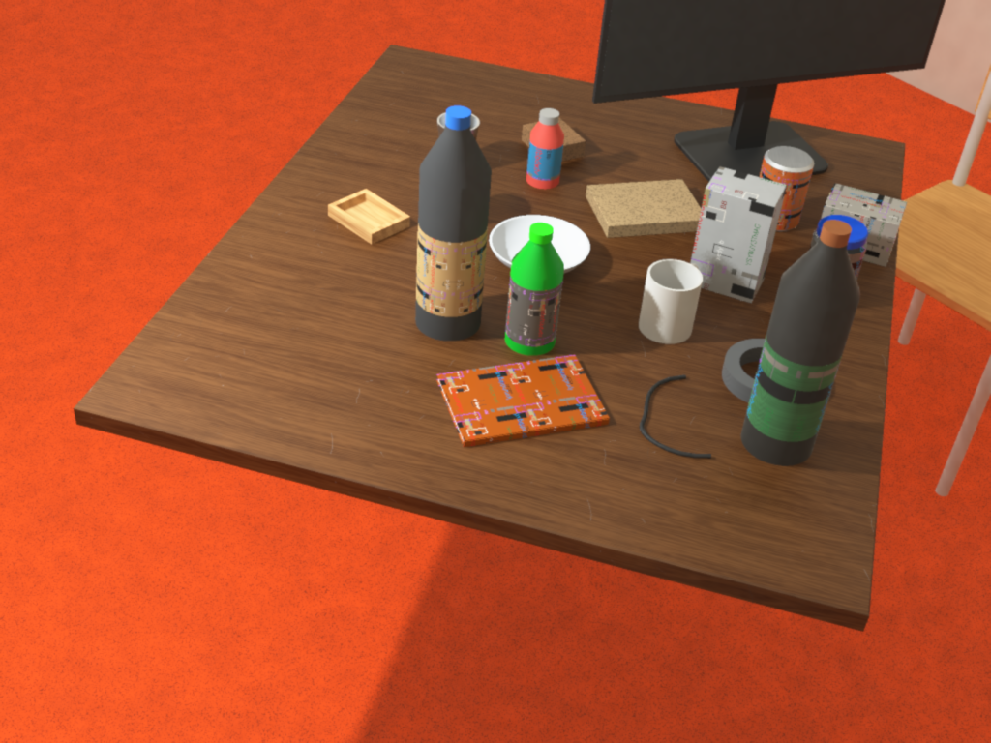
1. need distance the point at (135, 122) to the point at (465, 268)
[A] 0.67 meters
[B] 2.47 meters
[C] 1.28 meters
[D] 0.35 meters
B
2. need distance the monitor located at (753, 60) to the box located at (736, 232)
[A] 0.40 meters
[B] 1.40 meters
[C] 0.75 meters
[D] 0.22 meters
A
3. need distance the point at (361, 481) to the can located at (792, 174)
[A] 2.97 meters
[B] 1.57 meters
[C] 0.83 meters
C
4. need distance the point at (113, 234) to the point at (588, 95)
[A] 1.58 meters
[B] 2.27 meters
[C] 3.25 meters
A
5. need distance the point at (558, 288) to the point at (579, 132)
[A] 0.33 meters
[B] 0.61 meters
B
6. Which is closer to where the photo was taken from, the point at (558, 288) or the can located at (792, 174)?
[A] the can located at (792, 174)
[B] the point at (558, 288)
B
7. Which one is more distant from the lens: the point at (361, 481) or the box located at (736, 232)?
[A] the box located at (736, 232)
[B] the point at (361, 481)
A
